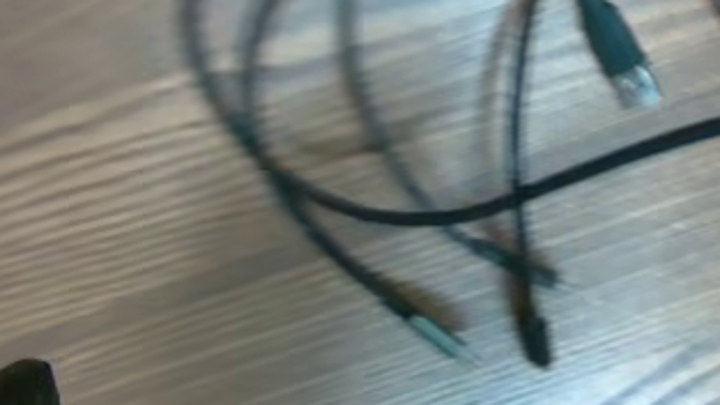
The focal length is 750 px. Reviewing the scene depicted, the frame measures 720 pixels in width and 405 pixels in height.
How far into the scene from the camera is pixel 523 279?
28.2 centimetres

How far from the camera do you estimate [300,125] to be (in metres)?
0.28

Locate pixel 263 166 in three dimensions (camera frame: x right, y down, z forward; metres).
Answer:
(-0.035, -0.014, 0.281)

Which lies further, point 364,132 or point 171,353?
point 171,353

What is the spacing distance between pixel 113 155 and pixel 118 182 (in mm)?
10

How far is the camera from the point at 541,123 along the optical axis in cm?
27.0

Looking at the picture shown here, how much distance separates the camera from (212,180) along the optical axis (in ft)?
0.93

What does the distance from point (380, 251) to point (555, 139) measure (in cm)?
7.8

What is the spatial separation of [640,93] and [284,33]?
13.3 centimetres

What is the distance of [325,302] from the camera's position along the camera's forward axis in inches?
11.37

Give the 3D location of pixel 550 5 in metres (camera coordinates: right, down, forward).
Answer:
(0.070, -0.072, 0.263)

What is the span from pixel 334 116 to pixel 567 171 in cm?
8.9

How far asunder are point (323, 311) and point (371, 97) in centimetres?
8.3

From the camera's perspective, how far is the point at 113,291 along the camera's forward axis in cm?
29.4

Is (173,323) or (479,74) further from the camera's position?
(173,323)

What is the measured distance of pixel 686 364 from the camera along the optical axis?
0.28 meters

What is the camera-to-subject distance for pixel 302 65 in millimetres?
273

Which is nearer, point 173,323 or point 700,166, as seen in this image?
point 700,166

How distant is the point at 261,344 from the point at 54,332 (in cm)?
7.8

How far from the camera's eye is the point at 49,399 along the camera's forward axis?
0.10m

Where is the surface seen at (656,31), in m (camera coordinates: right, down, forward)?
(0.109, -0.063, 0.261)
